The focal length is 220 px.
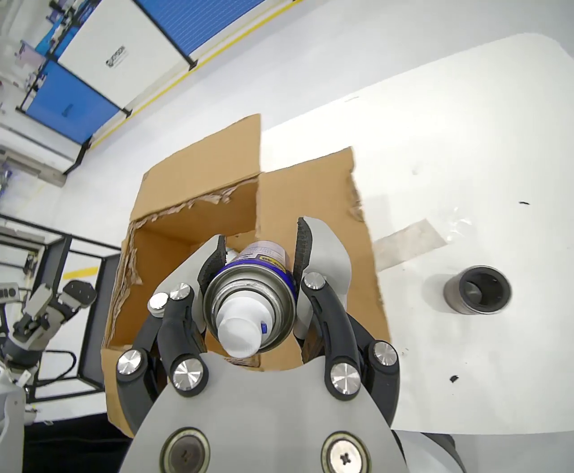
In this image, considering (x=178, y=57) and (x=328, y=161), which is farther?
(x=178, y=57)

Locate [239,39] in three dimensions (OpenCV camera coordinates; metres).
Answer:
(-0.458, -2.171, 2.301)

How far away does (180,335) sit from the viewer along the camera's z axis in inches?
2.66

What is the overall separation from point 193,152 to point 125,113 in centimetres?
398.6

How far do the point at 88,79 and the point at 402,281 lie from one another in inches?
166.69

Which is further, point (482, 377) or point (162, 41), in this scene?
point (162, 41)

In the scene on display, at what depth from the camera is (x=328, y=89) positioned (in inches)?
57.35

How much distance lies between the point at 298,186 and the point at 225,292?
7.88 inches

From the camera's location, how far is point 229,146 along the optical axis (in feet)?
1.144

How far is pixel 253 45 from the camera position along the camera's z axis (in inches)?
83.24

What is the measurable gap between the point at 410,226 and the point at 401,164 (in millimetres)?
117

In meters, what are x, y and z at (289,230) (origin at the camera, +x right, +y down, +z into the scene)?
(0.010, -0.001, 0.251)

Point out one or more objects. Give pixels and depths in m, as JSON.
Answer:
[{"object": "dark cup", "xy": [477, 290], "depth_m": 0.250}, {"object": "spray can", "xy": [248, 305], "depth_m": 0.081}]

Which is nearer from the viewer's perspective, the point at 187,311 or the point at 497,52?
the point at 187,311

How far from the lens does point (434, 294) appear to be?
29.2 cm

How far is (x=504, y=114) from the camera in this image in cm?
31.0

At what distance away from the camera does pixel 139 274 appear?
0.402 meters

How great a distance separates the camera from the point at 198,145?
0.390m
